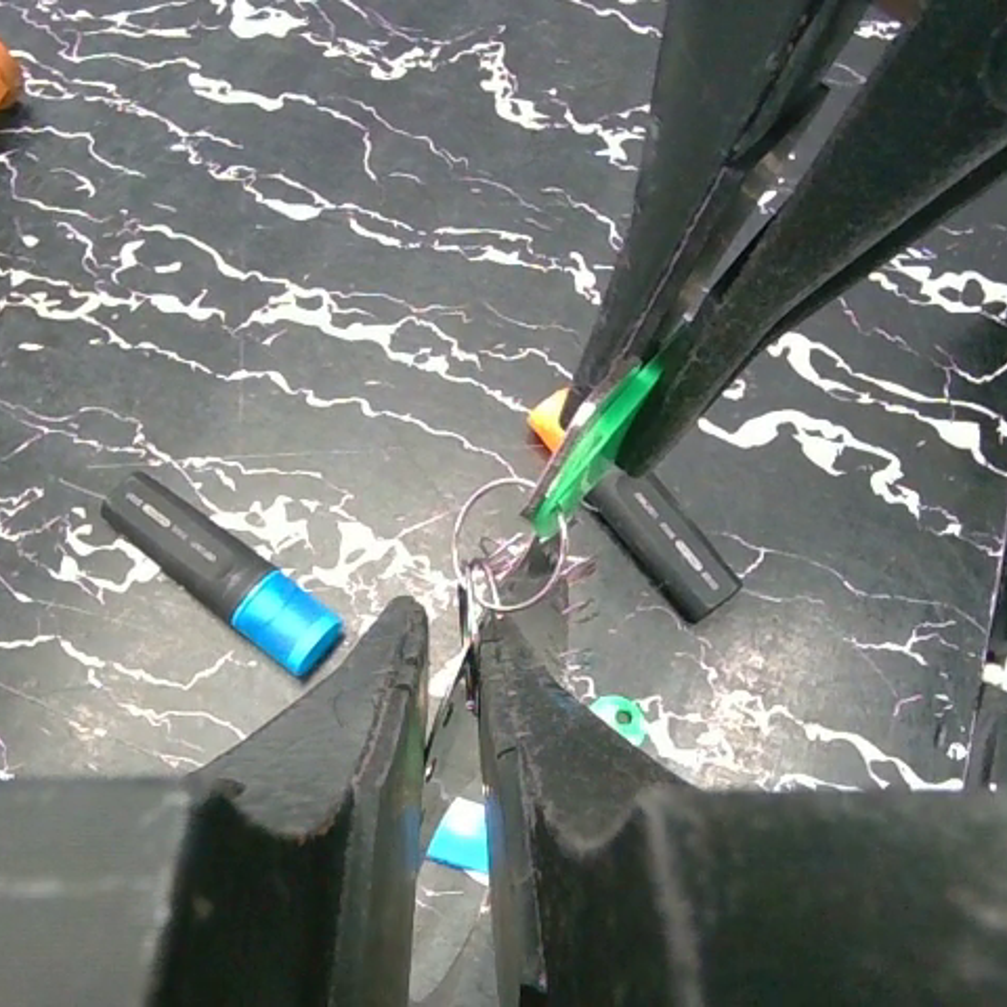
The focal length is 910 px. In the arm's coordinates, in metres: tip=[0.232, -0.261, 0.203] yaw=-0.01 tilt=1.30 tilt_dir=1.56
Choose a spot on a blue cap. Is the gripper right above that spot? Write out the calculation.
Blue cap: at (280, 619)
Spot straight below the gripper: (444, 783)
Gap right in the picture ~ -0.060 m
Gap up in the picture ~ 0.054 m
Picture right, in the arm's axes = (cos(yaw), sin(yaw)) = (cos(-0.01), sin(-0.01)) = (1.000, -0.010)
Picture up, in the arm's axes = (-sin(yaw), cos(yaw)) = (0.010, 1.000)
Move = gap right * picture right + gap up * picture up = -0.060 * (1.000, -0.010) + 0.054 * (0.010, 1.000) = (-0.059, 0.055) m
New position = tip + move = (0.232, -0.261) + (-0.059, 0.055) = (0.173, -0.206) m
Length of the move = sqrt((-0.059)**2 + 0.055**2) = 0.081 m
Lined up (within 0.02 m)? 0.081 >= 0.02, so no
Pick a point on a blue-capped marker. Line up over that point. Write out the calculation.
Blue-capped marker: at (229, 577)
Spot straight below the gripper: (444, 783)
Gap right in the picture ~ -0.080 m
Gap up in the picture ~ 0.070 m
Picture right, in the arm's axes = (cos(yaw), sin(yaw)) = (cos(-0.01), sin(-0.01)) = (1.000, -0.010)
Picture up, in the arm's axes = (-sin(yaw), cos(yaw)) = (0.010, 1.000)
Move = gap right * picture right + gap up * picture up = -0.080 * (1.000, -0.010) + 0.070 * (0.010, 1.000) = (-0.079, 0.071) m
New position = tip + move = (0.232, -0.261) + (-0.079, 0.071) = (0.153, -0.190) m
Length of the move = sqrt((-0.079)**2 + 0.071**2) = 0.106 m
Already lined up (within 0.02 m)? 0.106 >= 0.02, so no
